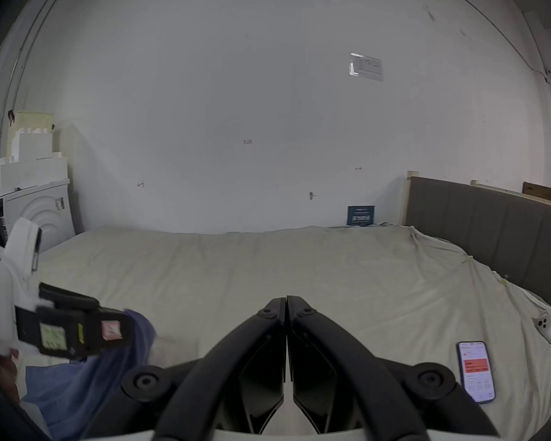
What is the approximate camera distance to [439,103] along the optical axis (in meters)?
0.93

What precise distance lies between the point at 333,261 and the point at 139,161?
1.13 metres

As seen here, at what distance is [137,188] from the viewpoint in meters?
0.99

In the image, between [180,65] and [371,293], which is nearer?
[371,293]

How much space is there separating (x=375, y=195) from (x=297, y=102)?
69.5 centimetres

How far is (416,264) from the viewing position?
1.899 ft

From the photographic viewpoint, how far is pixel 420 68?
85.6cm

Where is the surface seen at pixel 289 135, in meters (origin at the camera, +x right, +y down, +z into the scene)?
(0.068, -0.437, 0.971)

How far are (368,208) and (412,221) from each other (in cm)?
27.4

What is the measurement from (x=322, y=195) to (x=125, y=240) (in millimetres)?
1067

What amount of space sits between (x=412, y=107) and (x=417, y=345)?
131.0cm

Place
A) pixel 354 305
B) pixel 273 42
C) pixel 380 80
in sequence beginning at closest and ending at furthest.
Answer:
1. pixel 354 305
2. pixel 273 42
3. pixel 380 80

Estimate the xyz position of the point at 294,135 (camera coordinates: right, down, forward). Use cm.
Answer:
(9.3, -43.8, 97.2)

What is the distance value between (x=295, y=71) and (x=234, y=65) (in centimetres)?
33.4

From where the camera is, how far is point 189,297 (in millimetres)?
485

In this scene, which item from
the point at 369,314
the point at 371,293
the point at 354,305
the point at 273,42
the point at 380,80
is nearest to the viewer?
the point at 369,314

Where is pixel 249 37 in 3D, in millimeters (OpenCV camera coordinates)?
(-165, -1003, 797)

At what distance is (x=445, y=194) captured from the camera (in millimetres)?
692

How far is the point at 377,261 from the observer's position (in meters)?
0.64

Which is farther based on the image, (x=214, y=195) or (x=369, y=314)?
(x=214, y=195)

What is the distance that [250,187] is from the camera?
1032 mm

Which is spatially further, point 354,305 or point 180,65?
point 180,65

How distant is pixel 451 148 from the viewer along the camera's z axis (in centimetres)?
101.9
